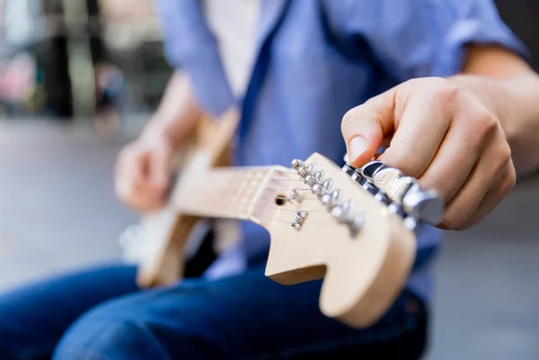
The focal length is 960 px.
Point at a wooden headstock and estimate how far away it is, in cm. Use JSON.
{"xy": [341, 249], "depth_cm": 63.2}
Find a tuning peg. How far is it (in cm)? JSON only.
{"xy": [424, 205], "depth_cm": 58.2}
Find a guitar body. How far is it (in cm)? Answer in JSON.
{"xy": [171, 219], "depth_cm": 146.3}
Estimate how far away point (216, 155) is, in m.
1.347
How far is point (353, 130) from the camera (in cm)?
70.6
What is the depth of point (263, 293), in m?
1.034
